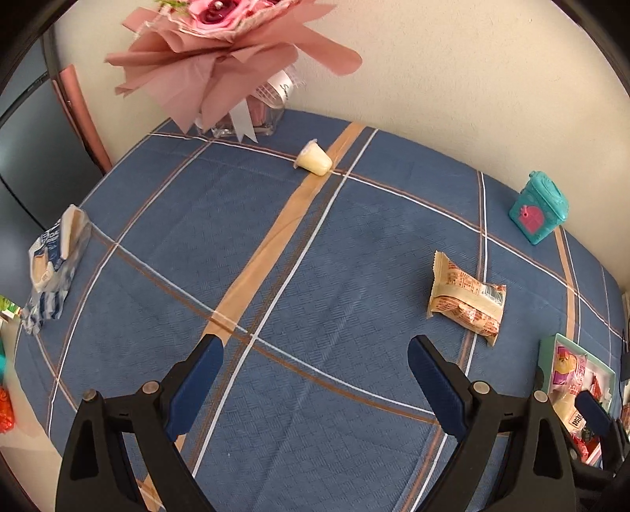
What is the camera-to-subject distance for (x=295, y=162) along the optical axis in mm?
275

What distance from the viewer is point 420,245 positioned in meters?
0.243

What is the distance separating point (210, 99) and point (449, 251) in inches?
12.92

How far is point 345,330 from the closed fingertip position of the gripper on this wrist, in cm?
8.1

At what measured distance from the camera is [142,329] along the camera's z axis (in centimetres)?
19.5

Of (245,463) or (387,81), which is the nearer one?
(245,463)

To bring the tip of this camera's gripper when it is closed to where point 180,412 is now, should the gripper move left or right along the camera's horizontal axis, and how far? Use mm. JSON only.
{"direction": "left", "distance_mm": 44}

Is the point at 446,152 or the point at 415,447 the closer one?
the point at 415,447

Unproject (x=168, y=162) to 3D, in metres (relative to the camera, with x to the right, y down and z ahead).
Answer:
(-0.235, -0.174, 0.311)

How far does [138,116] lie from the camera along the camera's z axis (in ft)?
1.292

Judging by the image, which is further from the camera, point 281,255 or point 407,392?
point 281,255

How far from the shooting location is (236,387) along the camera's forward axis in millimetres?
179

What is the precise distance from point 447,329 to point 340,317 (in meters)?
0.106

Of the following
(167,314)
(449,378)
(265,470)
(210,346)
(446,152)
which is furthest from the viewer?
(446,152)

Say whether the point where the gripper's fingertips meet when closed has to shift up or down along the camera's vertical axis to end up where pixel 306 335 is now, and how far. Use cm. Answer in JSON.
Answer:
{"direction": "down", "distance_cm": 2.1}

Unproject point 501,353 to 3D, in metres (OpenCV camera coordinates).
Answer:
(0.200, 0.088, 0.189)

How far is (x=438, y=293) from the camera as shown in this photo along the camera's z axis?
0.192 m

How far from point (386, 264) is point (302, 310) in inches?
3.72

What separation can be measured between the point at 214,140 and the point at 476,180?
435 millimetres

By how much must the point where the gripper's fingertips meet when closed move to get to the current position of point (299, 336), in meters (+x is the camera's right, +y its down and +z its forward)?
(-0.013, 0.022, 0.071)

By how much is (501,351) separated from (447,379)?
19.8 centimetres

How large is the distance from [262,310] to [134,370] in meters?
0.149

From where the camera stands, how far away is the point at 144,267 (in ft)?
0.743

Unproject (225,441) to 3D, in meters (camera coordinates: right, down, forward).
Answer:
(-0.074, 0.143, 0.156)

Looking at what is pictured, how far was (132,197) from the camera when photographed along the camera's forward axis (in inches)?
10.95

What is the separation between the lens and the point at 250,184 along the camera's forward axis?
282 mm

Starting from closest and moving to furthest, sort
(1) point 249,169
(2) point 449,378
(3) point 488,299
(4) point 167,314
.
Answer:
(2) point 449,378
(3) point 488,299
(4) point 167,314
(1) point 249,169
